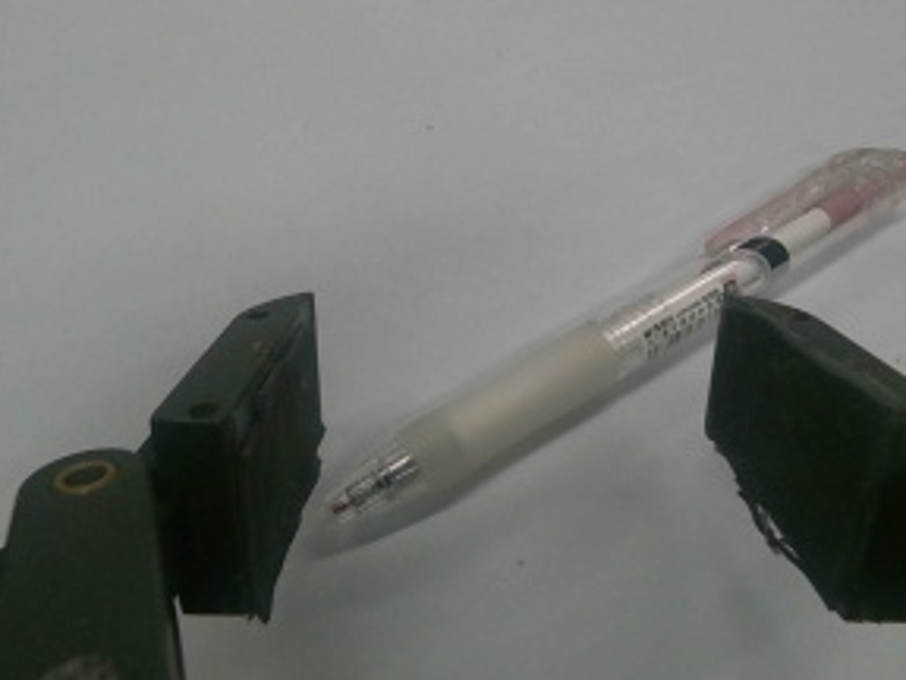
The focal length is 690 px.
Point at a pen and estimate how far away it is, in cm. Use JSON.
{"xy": [445, 445], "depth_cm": 10.7}
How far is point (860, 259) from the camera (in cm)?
14.4
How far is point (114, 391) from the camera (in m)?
0.122
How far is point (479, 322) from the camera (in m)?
0.132
